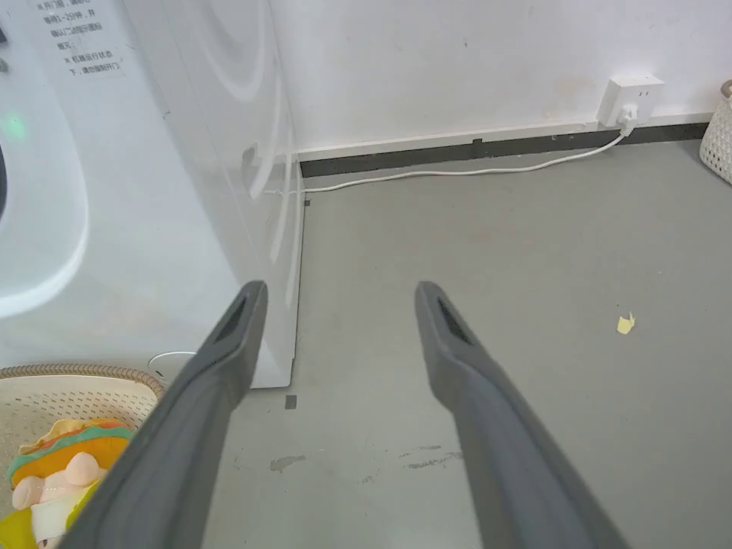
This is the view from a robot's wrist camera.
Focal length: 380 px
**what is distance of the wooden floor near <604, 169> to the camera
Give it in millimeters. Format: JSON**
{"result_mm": null}

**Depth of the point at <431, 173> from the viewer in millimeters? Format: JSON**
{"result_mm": 861}

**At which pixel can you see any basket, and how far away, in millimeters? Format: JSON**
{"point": [51, 371], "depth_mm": 403}

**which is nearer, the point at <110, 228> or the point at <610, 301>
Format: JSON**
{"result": "point at <110, 228>"}

